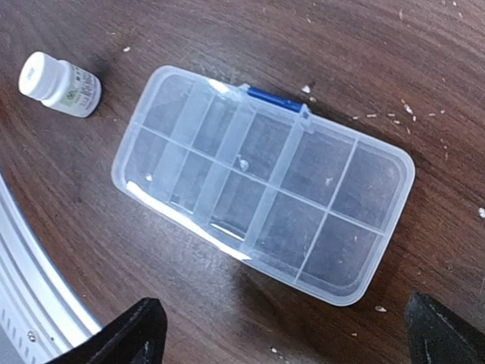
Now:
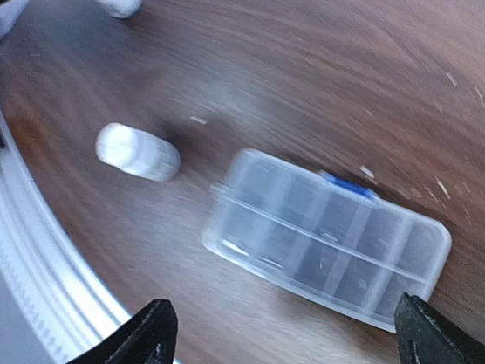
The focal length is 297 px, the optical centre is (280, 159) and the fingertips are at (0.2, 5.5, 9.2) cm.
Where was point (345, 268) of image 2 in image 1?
[273, 211]
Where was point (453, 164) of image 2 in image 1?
[421, 82]
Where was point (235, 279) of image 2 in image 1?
[147, 225]
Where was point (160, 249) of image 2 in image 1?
[81, 192]
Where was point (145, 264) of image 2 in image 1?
[67, 211]
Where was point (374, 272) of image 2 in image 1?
[311, 218]
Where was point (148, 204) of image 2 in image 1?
[74, 145]
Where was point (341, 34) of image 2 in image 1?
out of view
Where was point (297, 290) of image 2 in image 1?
[214, 240]
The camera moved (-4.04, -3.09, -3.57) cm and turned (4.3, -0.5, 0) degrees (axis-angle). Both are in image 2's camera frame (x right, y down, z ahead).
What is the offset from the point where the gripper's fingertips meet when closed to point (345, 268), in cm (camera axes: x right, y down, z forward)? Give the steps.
Same point in image 1: (273, 211)
Lens distortion: too large to triangulate
Estimated depth: about 16.7 cm
Right of the camera: about 3.9 cm
Down from the camera: about 6.5 cm
Offset = (right, down, depth) - fingertips = (3.9, 6.5, 16.7) - (0.2, 5.5, 9.2) = (3.7, 1.0, 7.5) cm
If I closed now, would that point be between the fingertips? no
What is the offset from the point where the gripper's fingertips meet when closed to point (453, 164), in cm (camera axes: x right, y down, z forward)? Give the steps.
Same point in image 1: (421, 82)
Lens distortion: too large to triangulate
Estimated depth: about 16.7 cm
Right of the camera: about 11.0 cm
Down from the camera: about 0.3 cm
Offset = (right, down, depth) - fingertips = (11.0, 0.3, 16.7) - (0.2, 5.5, 9.2) = (10.8, -5.2, 7.5) cm
If I closed now, would that point be between the fingertips? no
